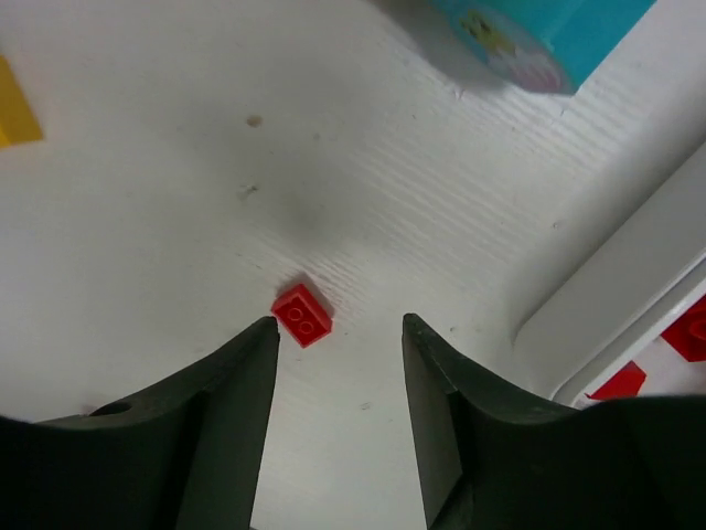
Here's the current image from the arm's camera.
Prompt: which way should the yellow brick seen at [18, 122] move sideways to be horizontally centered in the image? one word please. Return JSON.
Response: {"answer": "right"}

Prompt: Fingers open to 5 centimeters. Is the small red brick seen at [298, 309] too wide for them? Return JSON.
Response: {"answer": false}

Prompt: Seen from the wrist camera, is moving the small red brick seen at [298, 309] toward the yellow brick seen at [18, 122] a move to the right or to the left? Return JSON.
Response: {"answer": "left"}

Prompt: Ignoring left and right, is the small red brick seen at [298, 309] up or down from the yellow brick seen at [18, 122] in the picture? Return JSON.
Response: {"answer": "down"}

